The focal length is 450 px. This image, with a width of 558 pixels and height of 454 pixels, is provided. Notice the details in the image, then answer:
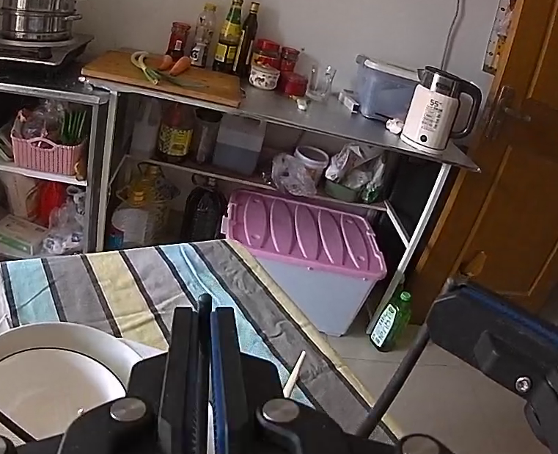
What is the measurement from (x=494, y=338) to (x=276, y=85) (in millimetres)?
1434

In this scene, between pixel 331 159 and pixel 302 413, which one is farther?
pixel 331 159

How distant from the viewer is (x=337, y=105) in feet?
4.892

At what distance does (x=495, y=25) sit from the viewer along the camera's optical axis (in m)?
1.550

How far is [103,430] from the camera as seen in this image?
0.234 feet

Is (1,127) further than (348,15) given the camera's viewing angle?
No

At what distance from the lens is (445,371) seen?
160.6 cm

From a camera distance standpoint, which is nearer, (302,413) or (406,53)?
(302,413)

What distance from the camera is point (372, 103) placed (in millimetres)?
1451

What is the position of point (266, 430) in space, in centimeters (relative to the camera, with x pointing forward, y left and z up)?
(7.8, 0.1, -3.8)

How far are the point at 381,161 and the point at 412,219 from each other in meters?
0.248

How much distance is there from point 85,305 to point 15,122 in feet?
3.201

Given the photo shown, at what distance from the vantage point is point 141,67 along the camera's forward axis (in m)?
1.178

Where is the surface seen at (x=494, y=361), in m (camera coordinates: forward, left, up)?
(0.119, -0.065, -0.039)

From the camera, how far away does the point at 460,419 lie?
1414 millimetres

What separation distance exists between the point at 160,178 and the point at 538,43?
1422mm

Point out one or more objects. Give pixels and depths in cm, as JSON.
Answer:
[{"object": "white plate", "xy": [42, 384], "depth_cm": 29.5}, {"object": "cutting board", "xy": [217, 89], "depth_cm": 122.7}, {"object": "steamer pot", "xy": [37, 6], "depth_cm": 106.2}, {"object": "white kettle", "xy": [435, 120], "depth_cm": 124.3}, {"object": "pink-lidded bin", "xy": [306, 237], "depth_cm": 148.9}]

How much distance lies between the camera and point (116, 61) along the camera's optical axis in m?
1.214
